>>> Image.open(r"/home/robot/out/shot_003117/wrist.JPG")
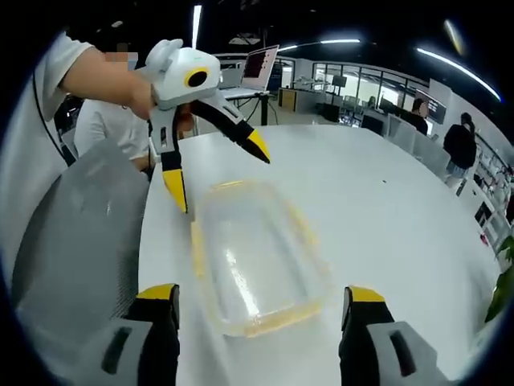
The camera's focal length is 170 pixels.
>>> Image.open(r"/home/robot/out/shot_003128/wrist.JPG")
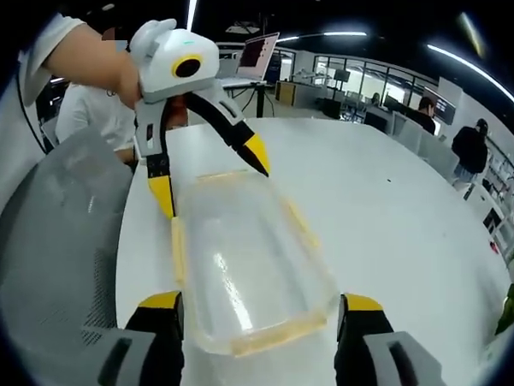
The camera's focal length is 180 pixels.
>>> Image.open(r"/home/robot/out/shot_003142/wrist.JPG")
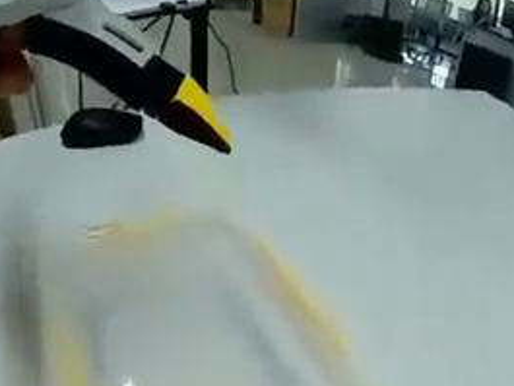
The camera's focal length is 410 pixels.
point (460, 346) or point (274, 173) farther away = point (274, 173)
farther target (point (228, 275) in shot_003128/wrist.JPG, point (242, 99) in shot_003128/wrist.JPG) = point (242, 99) in shot_003128/wrist.JPG
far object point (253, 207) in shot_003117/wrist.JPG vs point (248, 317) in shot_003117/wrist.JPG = point (253, 207) in shot_003117/wrist.JPG
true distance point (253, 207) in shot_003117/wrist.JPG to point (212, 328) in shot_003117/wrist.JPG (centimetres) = 20.1
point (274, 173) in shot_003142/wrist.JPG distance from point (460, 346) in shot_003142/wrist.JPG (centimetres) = 25.2
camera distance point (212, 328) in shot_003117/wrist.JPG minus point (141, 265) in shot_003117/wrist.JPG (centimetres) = -5.0
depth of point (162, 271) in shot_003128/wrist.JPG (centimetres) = 17.9
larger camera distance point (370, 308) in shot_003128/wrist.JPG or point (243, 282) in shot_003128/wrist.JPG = point (243, 282) in shot_003128/wrist.JPG
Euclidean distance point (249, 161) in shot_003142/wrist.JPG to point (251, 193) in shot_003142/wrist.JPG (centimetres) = 6.4
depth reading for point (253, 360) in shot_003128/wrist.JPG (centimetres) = 11.2
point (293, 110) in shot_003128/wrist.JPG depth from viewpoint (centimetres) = 427.8
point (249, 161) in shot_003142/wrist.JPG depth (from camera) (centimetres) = 44.7
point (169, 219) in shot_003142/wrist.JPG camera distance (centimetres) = 34.8
